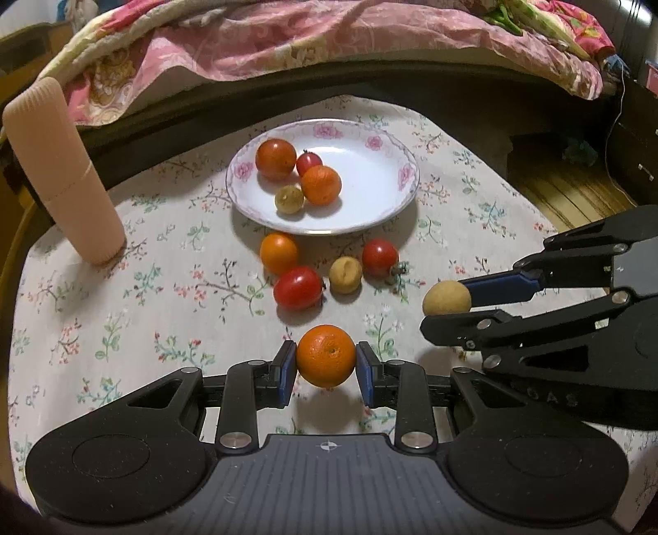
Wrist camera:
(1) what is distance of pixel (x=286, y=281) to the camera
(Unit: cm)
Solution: Pixel (x=286, y=281) sits about 21 centimetres away.
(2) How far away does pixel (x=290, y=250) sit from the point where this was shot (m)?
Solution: Pixel (x=290, y=250) sits about 0.23 metres away.
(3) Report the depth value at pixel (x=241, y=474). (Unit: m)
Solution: Roughly 0.05 metres.
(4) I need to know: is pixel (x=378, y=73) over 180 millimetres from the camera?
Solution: yes
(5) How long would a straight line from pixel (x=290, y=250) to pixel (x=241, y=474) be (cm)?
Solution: approx 19 centimetres
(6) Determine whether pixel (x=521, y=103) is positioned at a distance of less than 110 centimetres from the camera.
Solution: yes
